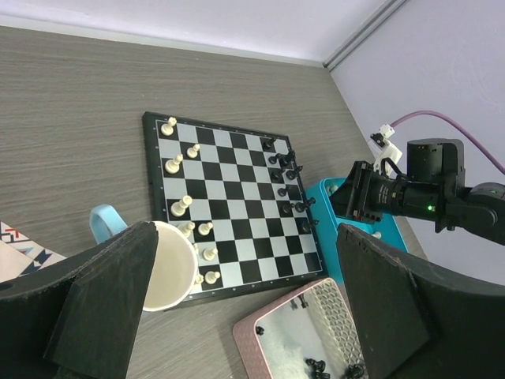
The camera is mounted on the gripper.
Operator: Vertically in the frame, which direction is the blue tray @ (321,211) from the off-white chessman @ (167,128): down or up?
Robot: down
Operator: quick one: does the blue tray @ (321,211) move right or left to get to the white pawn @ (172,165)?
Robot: left
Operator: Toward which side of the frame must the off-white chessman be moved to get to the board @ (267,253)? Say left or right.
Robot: right
